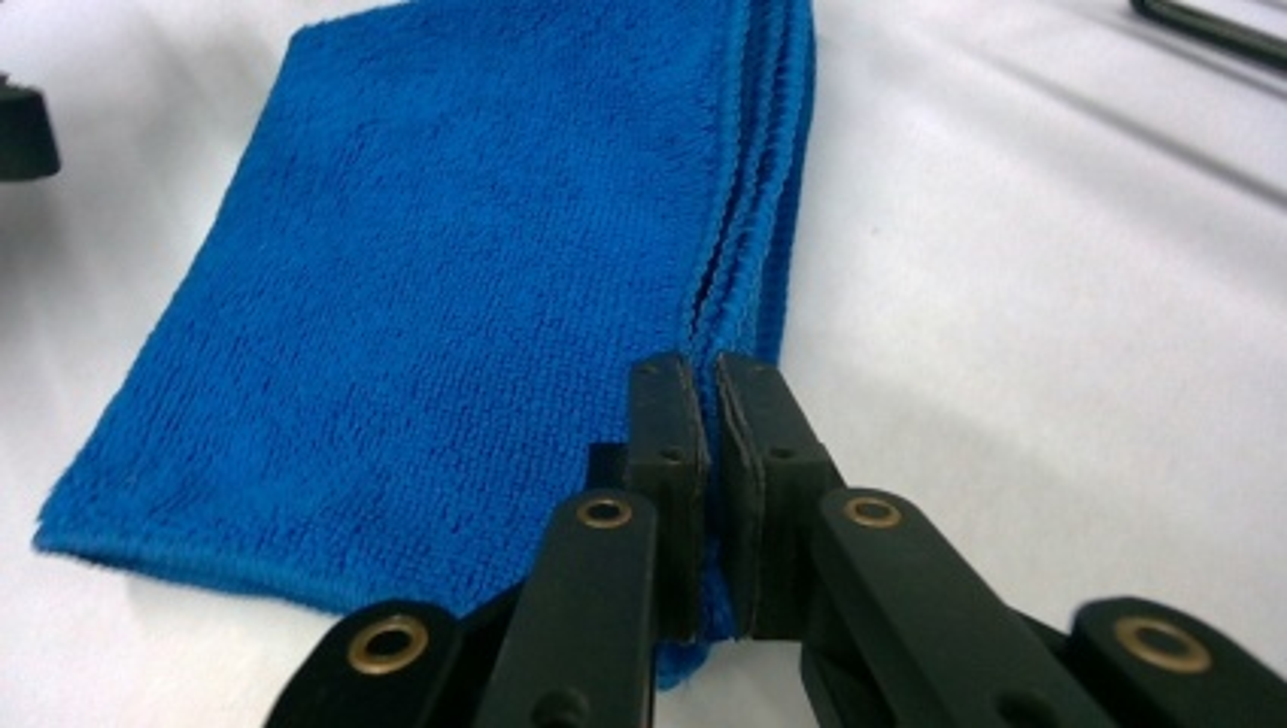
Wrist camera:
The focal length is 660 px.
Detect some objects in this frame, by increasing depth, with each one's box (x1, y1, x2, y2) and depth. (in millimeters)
1. black plastic part: [807, 488, 1114, 728]; 61 mm
2. black plastic part: [1068, 598, 1287, 728]; 61 mm
3. black plastic part: [474, 488, 659, 728]; 62 mm
4. black plastic part: [716, 355, 844, 640]; 85 mm
5. black plastic part: [625, 355, 710, 643]; 89 mm

